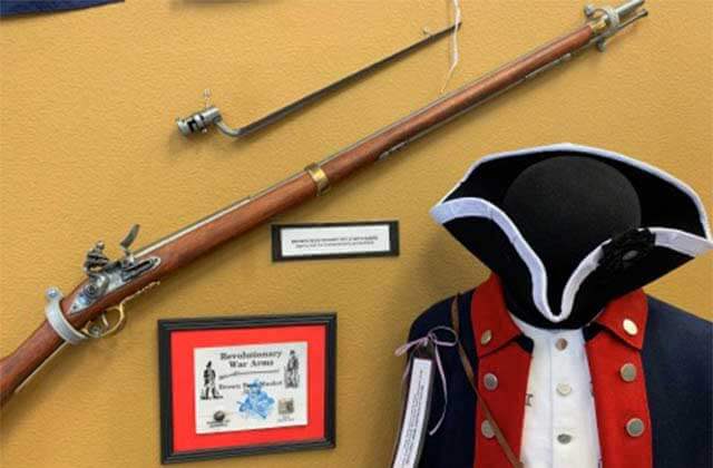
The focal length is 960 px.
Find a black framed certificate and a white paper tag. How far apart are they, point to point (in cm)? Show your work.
Black framed certificate: pixel (245, 386), depth ≈ 159.1 cm
White paper tag: pixel (334, 241), depth ≈ 159.8 cm
Difference across the image ≈ 28.2 cm
Depth difference = 159.8 - 159.1 = 0.7 cm
Total distance = √(difference across the image² + depth difference²) = √(28.2² + 0.7²) = 28.2 cm
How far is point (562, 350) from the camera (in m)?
1.354
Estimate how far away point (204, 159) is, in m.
1.543
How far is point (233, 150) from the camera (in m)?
1.550
